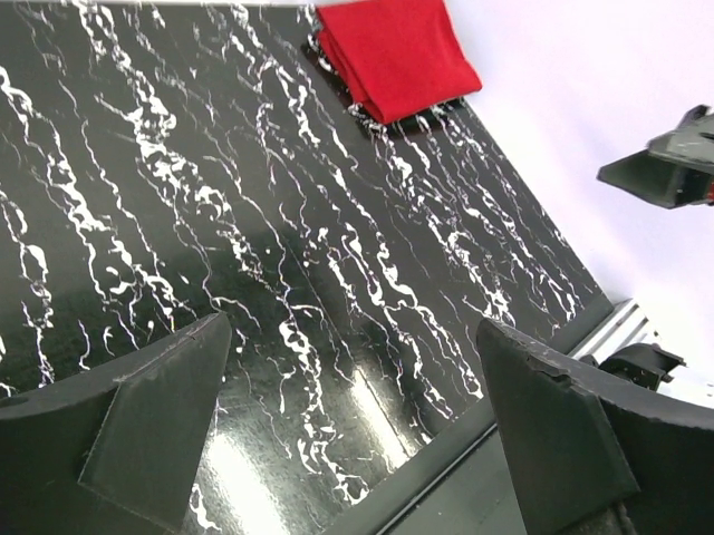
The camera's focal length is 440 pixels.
**Question:** I need to know if the surface at <573, 497> is closer than 0.06 m to the camera. (Y/N)
**Answer:** N

**Question:** Tell me how far into the scene the surface at <386, 298> sits, measured from the camera. (in metres) Digits only.
**Answer:** 0.569

**Question:** What's the straight distance from the surface at <409, 65> over to the surface at <395, 134>, in metres? Digits only.
**Answer:** 0.135

**Question:** closer to camera: the surface at <395, 134> or the surface at <26, 182>?
**Answer:** surface at <26, 182>

**Question:** Distance from the surface at <310, 436> to the surface at <637, 315>, in metres? Digits only.
**Answer:** 0.675

